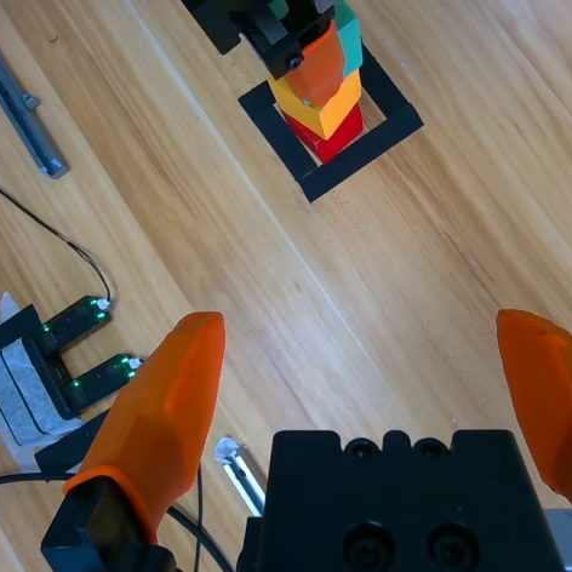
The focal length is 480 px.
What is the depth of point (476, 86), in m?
0.347
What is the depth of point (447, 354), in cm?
33.9
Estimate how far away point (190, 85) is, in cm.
37.1
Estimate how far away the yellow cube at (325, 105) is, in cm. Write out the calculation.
True size ≈ 4.9 cm
Edge pixels: (281, 110), (356, 103)
Apparent size = √((356 − 281)² + (110 − 103)²) = 75 px
Depth = focal length × true size / apparent size = 480 × 4.9 / 75 = 31.4 cm
